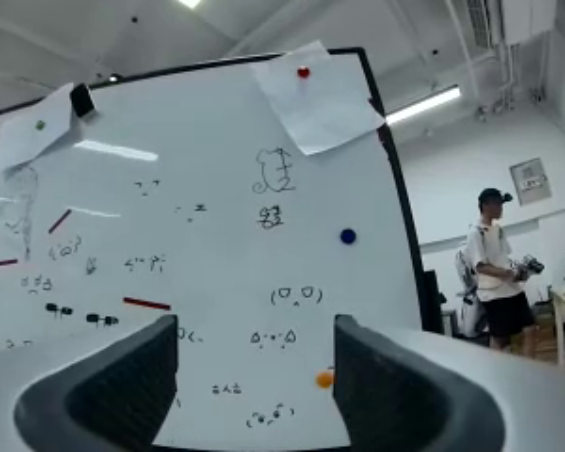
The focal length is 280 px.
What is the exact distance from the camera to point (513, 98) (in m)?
3.359

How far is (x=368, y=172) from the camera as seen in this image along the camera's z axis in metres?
0.584

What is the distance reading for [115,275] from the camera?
1.771 feet

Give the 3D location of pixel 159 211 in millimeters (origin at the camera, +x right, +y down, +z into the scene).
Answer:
(-260, -25, 568)

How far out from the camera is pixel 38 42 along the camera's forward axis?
1906 mm

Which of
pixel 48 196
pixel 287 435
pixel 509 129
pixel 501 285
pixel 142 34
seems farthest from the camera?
pixel 509 129

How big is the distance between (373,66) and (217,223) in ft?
10.636

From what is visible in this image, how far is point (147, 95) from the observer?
0.631 m

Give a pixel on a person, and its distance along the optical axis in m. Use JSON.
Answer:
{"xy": [494, 255], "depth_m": 1.779}

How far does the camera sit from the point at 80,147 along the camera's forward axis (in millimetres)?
600

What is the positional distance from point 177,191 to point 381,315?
47.6 cm

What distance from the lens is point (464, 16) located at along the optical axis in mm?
2081

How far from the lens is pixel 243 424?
48.4 cm

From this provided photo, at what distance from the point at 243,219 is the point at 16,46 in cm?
357.5

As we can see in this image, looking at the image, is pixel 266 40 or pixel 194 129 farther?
pixel 266 40

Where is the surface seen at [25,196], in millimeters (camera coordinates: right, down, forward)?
(-671, -52, 573)

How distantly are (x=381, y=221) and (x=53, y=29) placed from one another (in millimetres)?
3431

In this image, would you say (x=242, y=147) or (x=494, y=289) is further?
(x=494, y=289)
